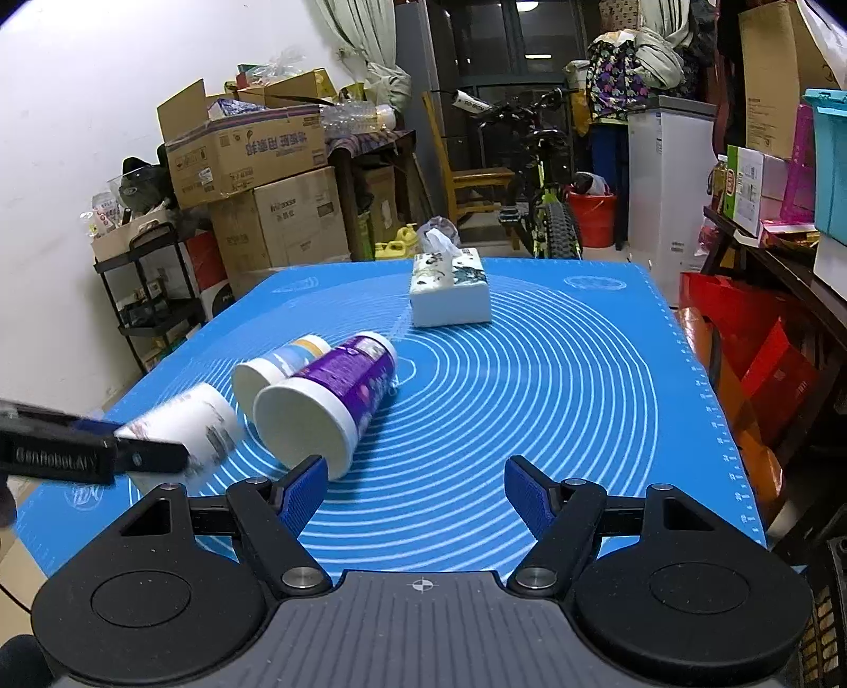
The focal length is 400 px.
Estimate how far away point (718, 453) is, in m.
0.240
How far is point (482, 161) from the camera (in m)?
2.749
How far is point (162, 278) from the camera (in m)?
1.168
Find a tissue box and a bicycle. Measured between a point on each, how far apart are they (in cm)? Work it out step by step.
Tissue box: at (448, 292), depth ≈ 43.5 cm
Bicycle: at (548, 228), depth ≈ 77.7 cm
Offset in the image plane ≈ 32.4 cm
Depth offset = 77.7 − 43.5 = 34.2 cm
Total distance = √(offset in the image plane² + depth offset²) = √(32.4² + 34.2²) = 47.1 cm
